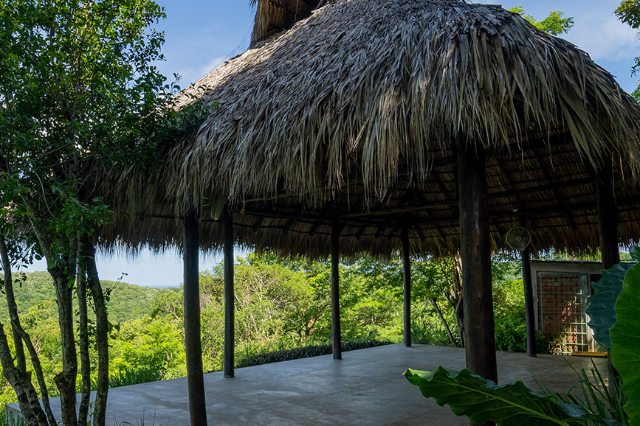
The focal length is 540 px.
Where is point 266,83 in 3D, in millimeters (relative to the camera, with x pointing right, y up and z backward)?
(-418, 960, -4164)

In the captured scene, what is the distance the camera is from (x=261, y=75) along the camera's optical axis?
443cm

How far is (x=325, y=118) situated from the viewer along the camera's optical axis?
325 centimetres

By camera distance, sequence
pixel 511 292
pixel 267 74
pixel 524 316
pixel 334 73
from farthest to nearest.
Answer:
pixel 511 292
pixel 524 316
pixel 267 74
pixel 334 73

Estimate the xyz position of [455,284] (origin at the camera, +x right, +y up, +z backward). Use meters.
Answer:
(2.47, -1.35, -10.00)

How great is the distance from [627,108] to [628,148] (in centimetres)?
28

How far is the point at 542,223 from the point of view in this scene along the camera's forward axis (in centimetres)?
820

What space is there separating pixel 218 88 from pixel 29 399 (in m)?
3.06

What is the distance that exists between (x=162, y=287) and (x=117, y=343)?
40.0ft

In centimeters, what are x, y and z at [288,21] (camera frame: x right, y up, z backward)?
(-42, 232, -684)

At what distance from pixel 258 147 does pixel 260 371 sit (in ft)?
15.1

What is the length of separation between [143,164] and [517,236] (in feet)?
18.4

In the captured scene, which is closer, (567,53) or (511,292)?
(567,53)

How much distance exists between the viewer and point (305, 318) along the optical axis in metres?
14.2

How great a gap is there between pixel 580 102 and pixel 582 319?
7.27 meters

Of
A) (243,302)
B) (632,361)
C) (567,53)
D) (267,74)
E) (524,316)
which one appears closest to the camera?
(632,361)

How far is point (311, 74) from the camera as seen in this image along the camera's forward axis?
3.81 metres

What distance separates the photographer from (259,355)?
876 cm

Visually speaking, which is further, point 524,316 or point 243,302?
point 243,302

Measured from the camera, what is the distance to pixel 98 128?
344 centimetres

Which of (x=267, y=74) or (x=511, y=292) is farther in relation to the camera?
(x=511, y=292)

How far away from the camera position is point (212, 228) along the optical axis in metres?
7.30

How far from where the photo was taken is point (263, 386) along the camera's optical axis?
6.18m
